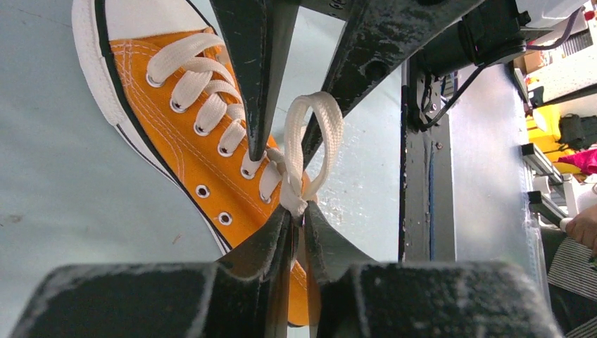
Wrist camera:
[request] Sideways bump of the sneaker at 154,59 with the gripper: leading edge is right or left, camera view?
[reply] Left.
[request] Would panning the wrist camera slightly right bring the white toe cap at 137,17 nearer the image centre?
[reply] No.
